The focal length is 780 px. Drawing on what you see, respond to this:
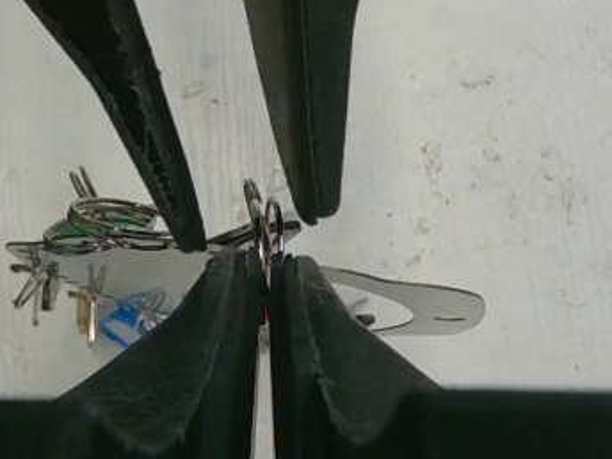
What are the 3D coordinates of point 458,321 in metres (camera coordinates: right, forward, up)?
(0.072, 0.376, -0.043)

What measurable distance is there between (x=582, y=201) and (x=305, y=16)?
1.085ft

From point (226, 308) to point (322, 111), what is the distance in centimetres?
3.3

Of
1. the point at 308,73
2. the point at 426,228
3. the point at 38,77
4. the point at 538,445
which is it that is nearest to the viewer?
the point at 538,445

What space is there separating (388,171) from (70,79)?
0.158 metres

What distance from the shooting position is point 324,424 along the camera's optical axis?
0.071m

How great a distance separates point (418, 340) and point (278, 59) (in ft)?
0.874

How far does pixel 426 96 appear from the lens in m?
0.394

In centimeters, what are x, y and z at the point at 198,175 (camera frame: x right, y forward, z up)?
(-5.0, 35.8, 2.6)

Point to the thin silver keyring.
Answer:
(264, 225)

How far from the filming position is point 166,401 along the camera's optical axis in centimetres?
7.9

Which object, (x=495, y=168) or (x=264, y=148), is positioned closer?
(x=264, y=148)

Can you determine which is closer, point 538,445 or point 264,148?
point 538,445

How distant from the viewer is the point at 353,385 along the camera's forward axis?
0.085m

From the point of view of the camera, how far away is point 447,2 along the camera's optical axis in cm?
40.7

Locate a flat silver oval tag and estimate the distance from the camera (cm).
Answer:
[418,301], 37.2 cm

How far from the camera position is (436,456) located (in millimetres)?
38

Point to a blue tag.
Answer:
(127, 319)

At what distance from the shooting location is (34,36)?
35.1 centimetres

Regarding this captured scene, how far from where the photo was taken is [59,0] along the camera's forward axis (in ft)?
0.301
